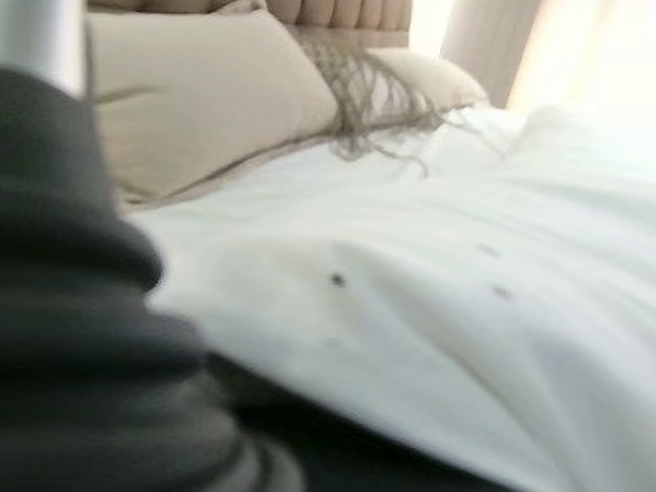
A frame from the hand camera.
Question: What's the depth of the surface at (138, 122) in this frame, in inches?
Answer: The camera is 24.0 in from the surface at (138, 122).

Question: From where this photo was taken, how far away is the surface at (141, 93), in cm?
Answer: 62.0 cm, roughly.

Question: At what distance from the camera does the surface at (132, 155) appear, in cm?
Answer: Somewhere near 60.2 cm.

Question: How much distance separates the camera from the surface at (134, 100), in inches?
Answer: Depth: 24.1 in.

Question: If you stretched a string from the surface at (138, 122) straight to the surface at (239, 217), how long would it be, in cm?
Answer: Roughly 20.5 cm.

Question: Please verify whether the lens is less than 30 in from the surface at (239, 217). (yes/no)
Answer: Yes

